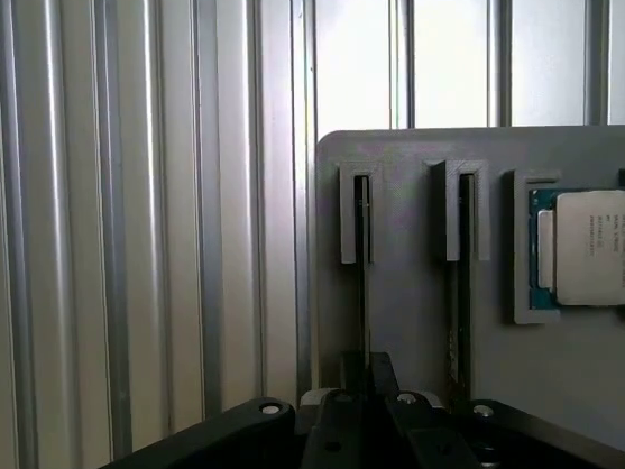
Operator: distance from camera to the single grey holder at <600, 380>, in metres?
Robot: 0.170 m
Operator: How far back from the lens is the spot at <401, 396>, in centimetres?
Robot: 11.3 cm
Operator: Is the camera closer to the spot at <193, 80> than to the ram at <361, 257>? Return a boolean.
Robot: false
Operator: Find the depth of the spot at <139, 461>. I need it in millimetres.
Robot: 81 mm
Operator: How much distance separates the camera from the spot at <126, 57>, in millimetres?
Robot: 183 mm
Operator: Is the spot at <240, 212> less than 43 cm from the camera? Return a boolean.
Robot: true
